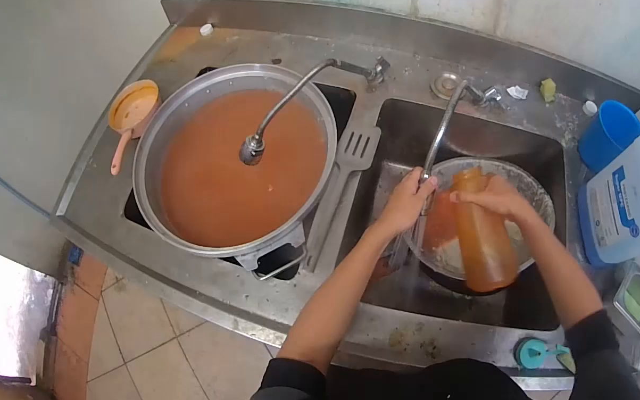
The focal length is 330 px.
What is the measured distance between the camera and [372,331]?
52.4 cm

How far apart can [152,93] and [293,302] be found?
63.5cm

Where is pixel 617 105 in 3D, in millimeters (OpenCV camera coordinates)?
(640, -204, 474)

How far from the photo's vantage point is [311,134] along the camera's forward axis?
2.233 feet

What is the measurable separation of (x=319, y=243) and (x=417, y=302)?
0.380 meters

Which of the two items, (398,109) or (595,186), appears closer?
(595,186)

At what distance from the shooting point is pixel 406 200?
48.4cm

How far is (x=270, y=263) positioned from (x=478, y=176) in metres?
0.399

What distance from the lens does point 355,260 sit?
42.9cm

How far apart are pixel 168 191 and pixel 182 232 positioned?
0.329 ft

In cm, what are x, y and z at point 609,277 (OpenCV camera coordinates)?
(57.5, 17.9, 46.1)

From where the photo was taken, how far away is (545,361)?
1.451ft

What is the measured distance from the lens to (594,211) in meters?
0.466

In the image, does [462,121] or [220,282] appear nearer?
[220,282]

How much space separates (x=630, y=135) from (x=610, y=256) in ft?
0.926

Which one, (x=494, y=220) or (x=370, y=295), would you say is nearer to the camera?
(x=494, y=220)

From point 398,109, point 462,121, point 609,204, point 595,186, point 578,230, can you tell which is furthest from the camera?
point 462,121

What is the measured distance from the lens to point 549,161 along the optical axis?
66.5cm

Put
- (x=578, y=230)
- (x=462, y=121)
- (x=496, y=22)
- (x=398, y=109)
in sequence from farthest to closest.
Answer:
(x=462, y=121) → (x=398, y=109) → (x=496, y=22) → (x=578, y=230)

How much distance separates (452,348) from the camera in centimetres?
48.8

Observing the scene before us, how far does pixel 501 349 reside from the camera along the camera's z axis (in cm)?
47.8

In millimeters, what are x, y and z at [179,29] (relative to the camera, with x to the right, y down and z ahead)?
(-494, -531, 903)

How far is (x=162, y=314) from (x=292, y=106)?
3.756ft
